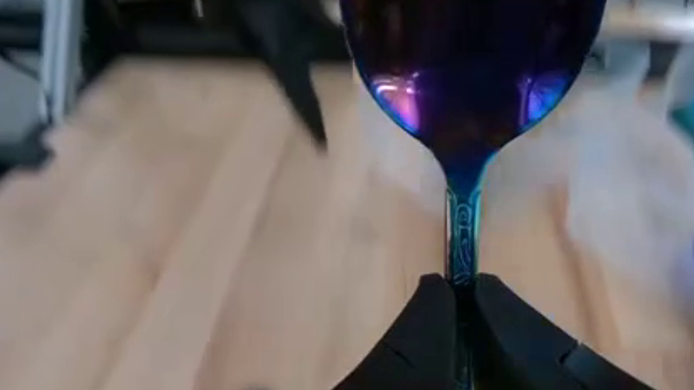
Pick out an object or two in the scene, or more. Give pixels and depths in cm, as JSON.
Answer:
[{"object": "purple spoon", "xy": [474, 14], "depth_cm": 9.2}]

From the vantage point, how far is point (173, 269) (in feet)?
1.17

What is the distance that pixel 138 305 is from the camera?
336 millimetres

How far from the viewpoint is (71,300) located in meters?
0.34

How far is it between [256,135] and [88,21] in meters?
0.22

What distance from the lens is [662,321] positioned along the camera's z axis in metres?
0.30

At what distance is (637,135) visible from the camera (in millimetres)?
407

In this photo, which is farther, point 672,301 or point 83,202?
point 83,202

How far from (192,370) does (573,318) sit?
0.708 ft

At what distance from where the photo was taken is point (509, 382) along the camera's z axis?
0.232 feet

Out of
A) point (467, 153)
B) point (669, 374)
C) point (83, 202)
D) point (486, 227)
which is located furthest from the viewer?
point (83, 202)

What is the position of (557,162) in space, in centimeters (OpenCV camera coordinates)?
(16.4, -2.6, 40.7)

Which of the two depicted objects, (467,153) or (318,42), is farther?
(318,42)

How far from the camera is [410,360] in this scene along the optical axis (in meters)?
0.07

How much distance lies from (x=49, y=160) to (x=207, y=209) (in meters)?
0.14

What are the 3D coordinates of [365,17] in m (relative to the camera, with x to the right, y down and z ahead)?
(0.004, -0.031, 0.096)

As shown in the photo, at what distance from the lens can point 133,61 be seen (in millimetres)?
568

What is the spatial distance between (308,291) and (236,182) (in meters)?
0.12
